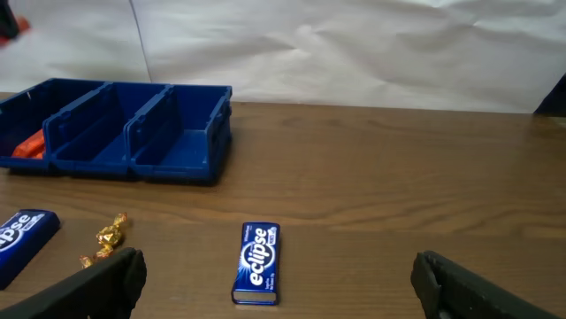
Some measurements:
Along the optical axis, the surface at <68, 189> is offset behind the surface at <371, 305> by 4.5 inches.
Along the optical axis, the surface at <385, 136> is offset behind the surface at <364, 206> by 5.9 inches.
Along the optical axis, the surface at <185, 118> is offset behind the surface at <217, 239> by 6.9 inches.
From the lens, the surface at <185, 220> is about 13.0 inches away.
